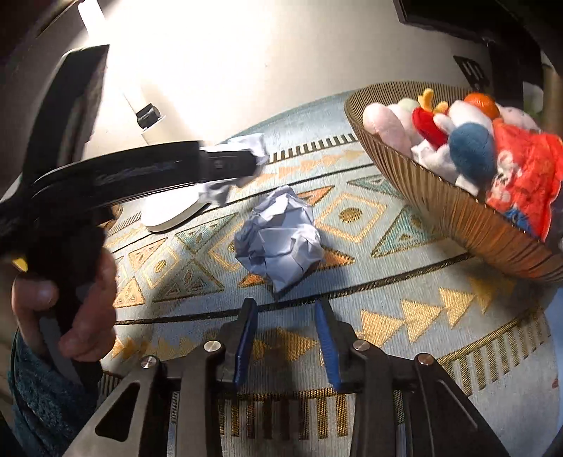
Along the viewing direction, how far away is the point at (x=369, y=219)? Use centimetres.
16.2 cm
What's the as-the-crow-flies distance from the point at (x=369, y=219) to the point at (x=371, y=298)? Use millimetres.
67 mm
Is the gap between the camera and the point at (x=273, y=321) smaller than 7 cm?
no
